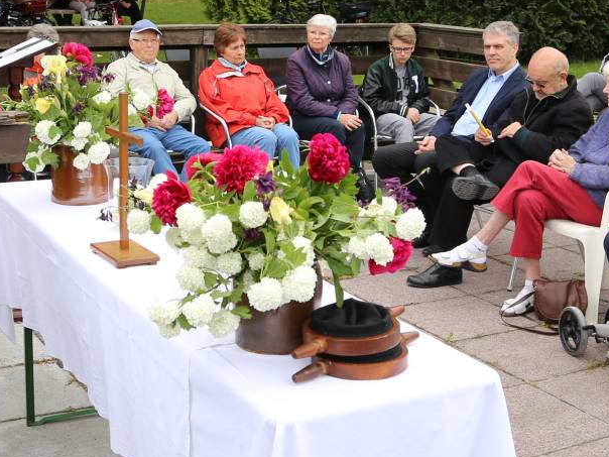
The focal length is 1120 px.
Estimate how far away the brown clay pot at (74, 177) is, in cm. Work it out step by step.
Endpoints: (50, 176), (110, 176)
Real size: about 22.4 cm
Size in pixels = 110 - 50 = 60 px
Distance from the camera = focal length * real size / size in pixels = 1120 * 22.4 / 60 = 418.1 cm
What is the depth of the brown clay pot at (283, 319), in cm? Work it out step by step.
Endpoints: (236, 344), (321, 291)
Real size: about 23.5 cm
Size in pixels = sqrt((321 - 236)^2 + (344 - 291)^2) = 100 px
Distance from the camera = focal length * real size / size in pixels = 1120 * 23.5 / 100 = 263.2 cm
